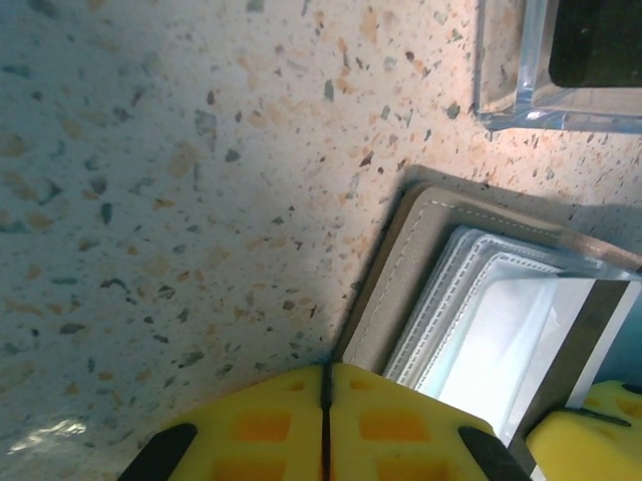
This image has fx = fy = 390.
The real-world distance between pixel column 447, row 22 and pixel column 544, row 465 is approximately 0.126 meters.
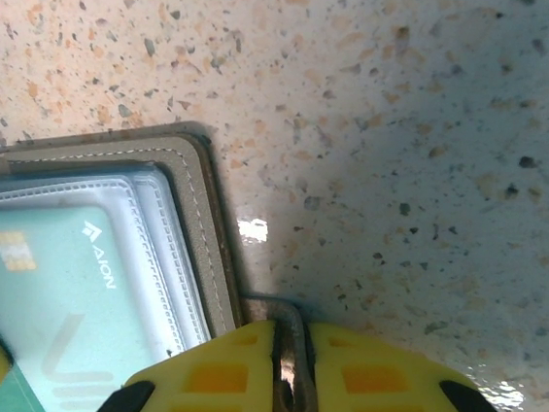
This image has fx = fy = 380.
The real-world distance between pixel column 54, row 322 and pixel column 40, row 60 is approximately 0.068 meters.
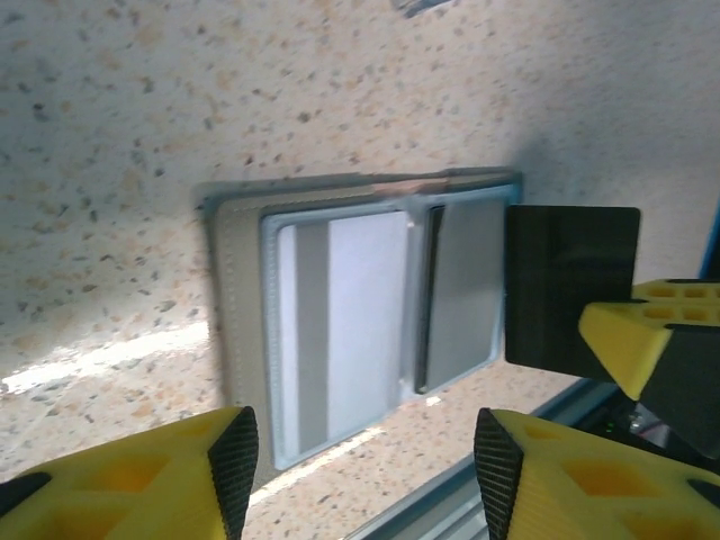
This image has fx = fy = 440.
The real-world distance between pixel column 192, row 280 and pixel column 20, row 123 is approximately 0.055 meters.
